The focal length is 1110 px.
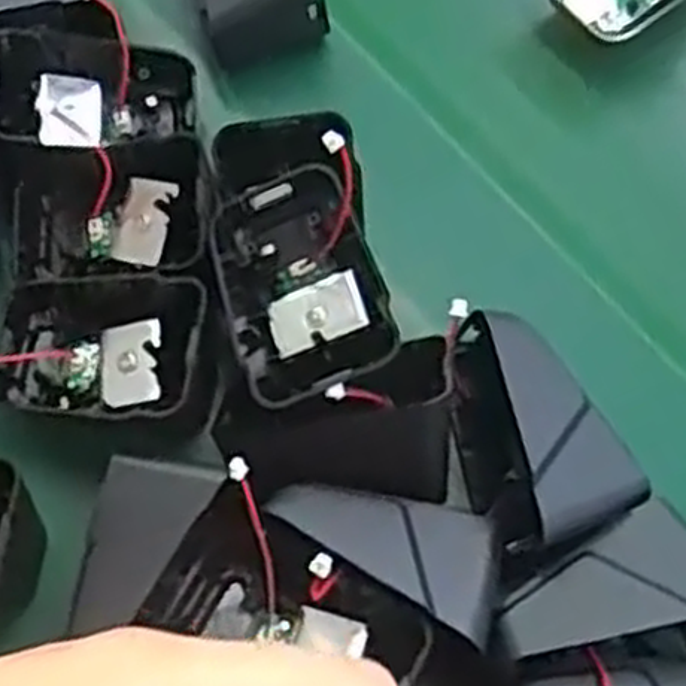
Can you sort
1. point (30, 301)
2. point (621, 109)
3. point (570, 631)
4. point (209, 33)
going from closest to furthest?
1. point (570, 631)
2. point (30, 301)
3. point (209, 33)
4. point (621, 109)

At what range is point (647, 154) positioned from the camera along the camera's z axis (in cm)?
40.4

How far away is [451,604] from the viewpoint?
0.293m

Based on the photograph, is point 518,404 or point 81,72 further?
point 81,72

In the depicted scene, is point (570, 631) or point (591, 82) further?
point (591, 82)

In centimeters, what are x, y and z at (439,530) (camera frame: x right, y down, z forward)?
(2.5, 5.0, 30.6)

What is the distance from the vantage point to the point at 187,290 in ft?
1.067

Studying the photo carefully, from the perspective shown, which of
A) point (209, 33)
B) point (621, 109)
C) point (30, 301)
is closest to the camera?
point (30, 301)

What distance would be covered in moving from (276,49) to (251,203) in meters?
0.089

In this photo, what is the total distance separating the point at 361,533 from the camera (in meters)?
0.301

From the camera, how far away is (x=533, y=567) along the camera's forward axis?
12.09 inches

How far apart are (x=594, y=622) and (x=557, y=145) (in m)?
0.180

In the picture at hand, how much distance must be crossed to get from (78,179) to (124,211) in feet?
0.060

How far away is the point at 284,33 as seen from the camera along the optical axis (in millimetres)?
392

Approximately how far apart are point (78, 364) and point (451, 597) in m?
0.132

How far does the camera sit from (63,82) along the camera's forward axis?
0.371 metres

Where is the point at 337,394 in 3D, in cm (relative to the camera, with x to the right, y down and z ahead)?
(-0.2, 1.4, 30.2)

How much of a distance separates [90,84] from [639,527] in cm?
22.6

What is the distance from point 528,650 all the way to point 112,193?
187 mm

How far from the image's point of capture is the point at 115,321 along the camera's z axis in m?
0.337

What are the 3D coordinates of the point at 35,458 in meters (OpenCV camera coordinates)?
(-0.098, 0.037, 0.346)

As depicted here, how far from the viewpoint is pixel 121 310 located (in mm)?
335

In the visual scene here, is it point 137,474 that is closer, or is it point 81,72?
point 137,474
